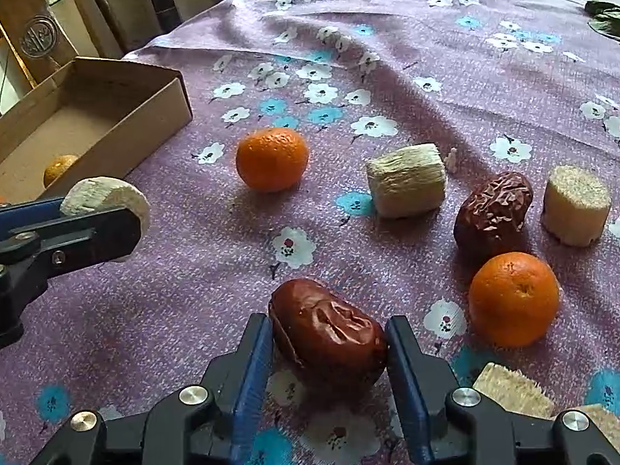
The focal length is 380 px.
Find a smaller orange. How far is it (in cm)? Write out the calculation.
Position in the image: (270, 156)
Edges: (236, 160), (308, 160)
Span in the image = 308 - 236 = 72 px
Physical span ~ 3.6 cm
Distance from the camera = focal length * physical span / span in the image = 380 * 3.6 / 72 = 19.0 cm
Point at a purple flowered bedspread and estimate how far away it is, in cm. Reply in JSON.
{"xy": [379, 51], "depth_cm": 24.6}
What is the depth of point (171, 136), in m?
0.250
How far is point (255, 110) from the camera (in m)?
0.250
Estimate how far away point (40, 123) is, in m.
0.303
